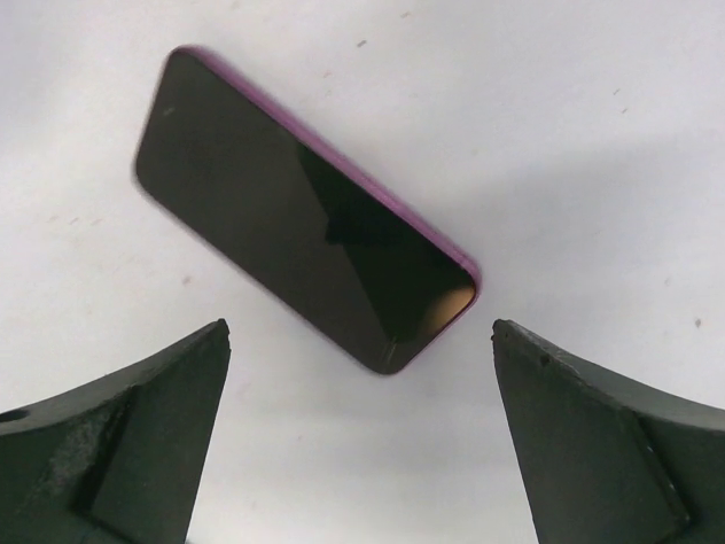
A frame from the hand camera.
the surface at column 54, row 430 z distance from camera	7cm.
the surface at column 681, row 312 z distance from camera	15cm.
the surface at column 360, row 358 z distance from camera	21cm.
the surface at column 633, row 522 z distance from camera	7cm.
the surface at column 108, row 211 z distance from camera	23cm.
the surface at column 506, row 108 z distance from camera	15cm.
